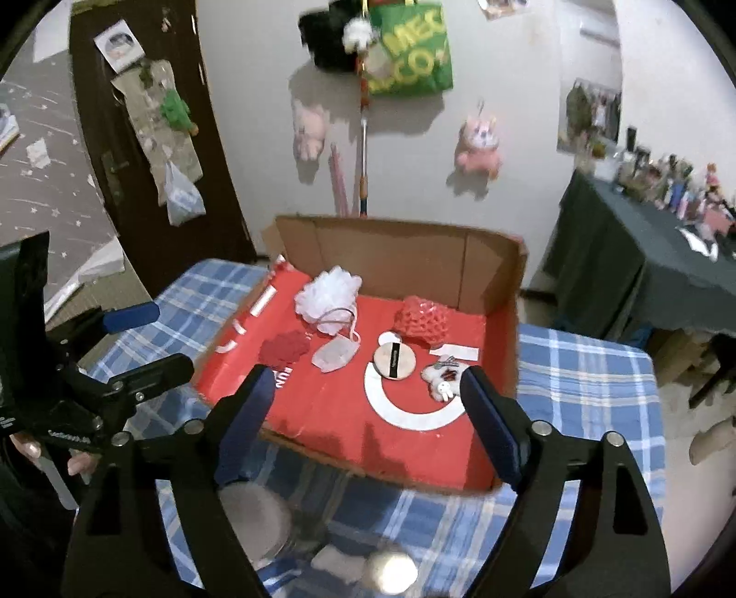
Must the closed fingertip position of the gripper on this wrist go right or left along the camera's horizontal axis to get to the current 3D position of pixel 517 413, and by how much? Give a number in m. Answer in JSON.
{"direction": "right", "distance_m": 0.050}

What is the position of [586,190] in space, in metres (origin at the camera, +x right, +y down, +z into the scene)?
(0.811, -0.377, 0.756)

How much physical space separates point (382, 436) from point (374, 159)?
3.944 ft

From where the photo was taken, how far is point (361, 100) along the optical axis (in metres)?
1.020

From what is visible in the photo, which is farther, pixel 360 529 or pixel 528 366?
pixel 528 366

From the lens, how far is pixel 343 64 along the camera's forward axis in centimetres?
81.6

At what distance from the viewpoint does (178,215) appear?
1158mm

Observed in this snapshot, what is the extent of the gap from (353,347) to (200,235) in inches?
57.75

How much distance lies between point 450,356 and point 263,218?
165.1cm

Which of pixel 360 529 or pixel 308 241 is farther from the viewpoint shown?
pixel 308 241

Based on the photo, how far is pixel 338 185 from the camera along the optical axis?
1332 millimetres

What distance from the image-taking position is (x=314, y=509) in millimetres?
225

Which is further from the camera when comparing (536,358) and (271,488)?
(536,358)

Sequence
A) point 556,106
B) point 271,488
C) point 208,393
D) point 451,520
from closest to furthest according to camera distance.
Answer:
point 451,520
point 271,488
point 208,393
point 556,106

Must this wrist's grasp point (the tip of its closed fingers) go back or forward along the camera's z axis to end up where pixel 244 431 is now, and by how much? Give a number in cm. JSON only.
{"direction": "back", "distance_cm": 5.0}

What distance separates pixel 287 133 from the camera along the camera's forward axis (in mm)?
1241

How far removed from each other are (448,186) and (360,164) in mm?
423

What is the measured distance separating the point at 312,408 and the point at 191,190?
1.307m

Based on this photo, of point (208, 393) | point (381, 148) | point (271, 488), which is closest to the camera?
point (271, 488)

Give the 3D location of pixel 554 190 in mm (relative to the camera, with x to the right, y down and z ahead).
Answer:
(816, -446, 970)

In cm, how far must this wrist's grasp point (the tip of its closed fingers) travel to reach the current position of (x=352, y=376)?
22.7

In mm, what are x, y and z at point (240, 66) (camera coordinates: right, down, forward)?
(-655, -1189, 1021)

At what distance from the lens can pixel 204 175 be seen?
133.7 centimetres

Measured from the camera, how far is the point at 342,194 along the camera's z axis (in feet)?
4.449

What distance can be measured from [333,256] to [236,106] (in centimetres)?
141.5

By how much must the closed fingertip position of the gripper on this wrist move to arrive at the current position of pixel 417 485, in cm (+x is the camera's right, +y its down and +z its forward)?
(4.6, 13.6, 8.1)

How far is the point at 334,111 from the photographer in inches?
43.15
